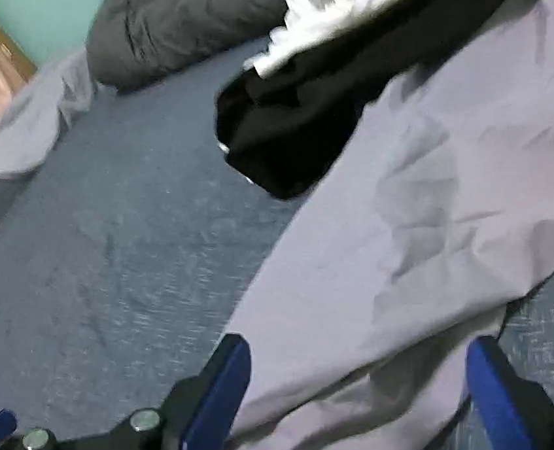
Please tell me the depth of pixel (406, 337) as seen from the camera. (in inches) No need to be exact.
It's roughly 7 in from the lens.
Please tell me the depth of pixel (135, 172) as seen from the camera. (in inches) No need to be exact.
It's roughly 25 in from the lens.
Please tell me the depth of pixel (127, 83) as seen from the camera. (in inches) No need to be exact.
It's roughly 35 in from the lens.
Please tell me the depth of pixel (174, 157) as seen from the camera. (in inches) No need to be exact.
It's roughly 23 in from the lens.
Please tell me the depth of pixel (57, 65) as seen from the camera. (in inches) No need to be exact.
It's roughly 49 in from the lens.
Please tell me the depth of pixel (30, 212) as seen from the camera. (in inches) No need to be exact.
It's roughly 32 in from the lens.
